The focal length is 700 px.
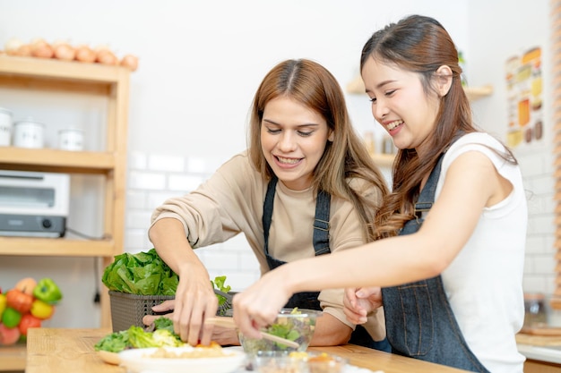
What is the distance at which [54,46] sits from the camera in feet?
11.8

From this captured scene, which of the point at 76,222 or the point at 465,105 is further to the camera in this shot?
the point at 76,222

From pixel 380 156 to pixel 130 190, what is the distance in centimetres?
149

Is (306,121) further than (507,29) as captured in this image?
No

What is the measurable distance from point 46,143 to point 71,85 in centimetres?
35

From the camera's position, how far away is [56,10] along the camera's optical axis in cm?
390

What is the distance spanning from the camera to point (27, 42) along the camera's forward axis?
3.84 metres

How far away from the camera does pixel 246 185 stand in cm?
223

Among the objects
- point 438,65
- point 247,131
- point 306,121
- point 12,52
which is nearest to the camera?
point 438,65

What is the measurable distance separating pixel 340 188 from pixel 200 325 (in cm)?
72

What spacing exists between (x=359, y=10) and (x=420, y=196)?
308 cm

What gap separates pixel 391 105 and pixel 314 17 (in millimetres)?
2858

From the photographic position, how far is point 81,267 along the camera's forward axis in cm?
386

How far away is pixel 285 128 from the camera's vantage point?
6.55ft

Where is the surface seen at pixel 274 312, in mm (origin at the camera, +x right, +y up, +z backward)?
(-10, -220, -1209)

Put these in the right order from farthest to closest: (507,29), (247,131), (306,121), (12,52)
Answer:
(507,29) → (12,52) → (247,131) → (306,121)

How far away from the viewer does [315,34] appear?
4.36 meters

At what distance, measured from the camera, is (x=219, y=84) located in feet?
13.6

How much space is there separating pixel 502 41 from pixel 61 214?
275cm

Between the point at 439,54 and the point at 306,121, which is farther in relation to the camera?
the point at 306,121

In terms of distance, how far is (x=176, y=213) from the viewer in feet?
6.54

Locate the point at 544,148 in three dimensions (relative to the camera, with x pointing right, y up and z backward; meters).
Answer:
(1.41, 0.21, -3.71)

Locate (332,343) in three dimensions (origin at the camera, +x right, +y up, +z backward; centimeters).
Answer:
(13, -40, -176)
